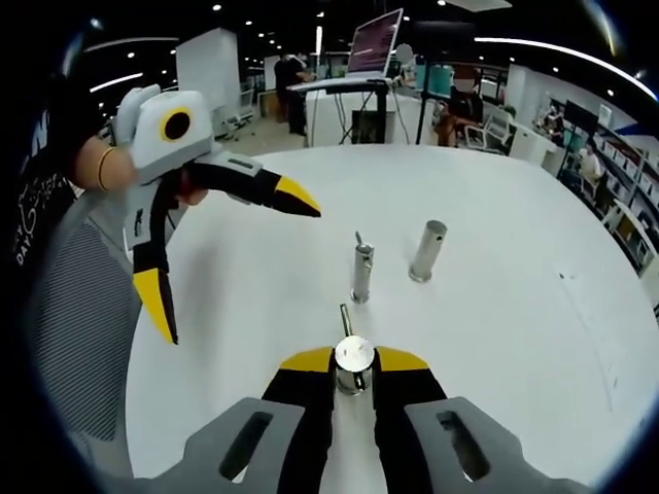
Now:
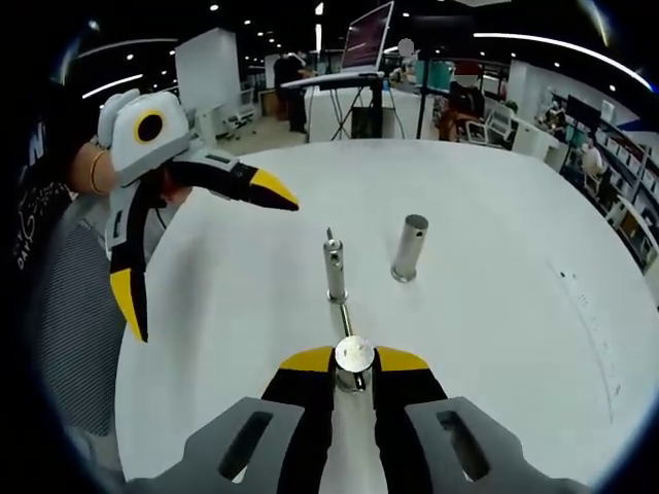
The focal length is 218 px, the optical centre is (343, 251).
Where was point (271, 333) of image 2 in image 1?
[297, 334]
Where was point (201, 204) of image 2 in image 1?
[213, 206]
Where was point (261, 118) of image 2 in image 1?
[259, 120]
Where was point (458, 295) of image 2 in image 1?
[470, 295]
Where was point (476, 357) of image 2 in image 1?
[488, 351]
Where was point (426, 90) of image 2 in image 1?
[427, 94]
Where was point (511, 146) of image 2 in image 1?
[508, 150]
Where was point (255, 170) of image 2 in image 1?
[279, 177]
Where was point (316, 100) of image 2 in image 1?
[321, 103]
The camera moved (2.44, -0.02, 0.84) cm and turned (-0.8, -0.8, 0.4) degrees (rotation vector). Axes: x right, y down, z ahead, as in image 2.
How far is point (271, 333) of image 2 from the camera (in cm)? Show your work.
Same point in image 1: (297, 334)
Lens distortion: too large to triangulate
Estimated depth ≈ 16.8 cm
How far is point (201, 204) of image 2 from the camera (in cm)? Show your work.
Same point in image 1: (213, 206)
Lens distortion: too large to triangulate
Estimated depth ≈ 32.1 cm
